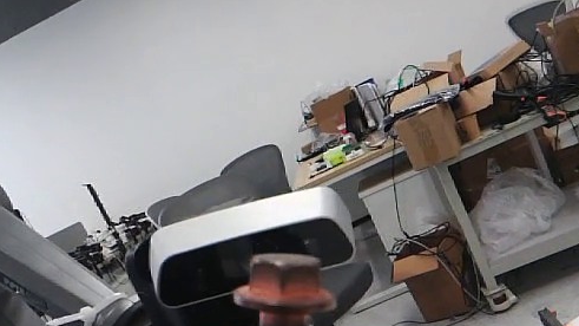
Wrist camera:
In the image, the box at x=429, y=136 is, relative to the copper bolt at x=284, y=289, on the right.
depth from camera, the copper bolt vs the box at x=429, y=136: closer
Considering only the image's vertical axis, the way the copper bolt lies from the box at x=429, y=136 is down.
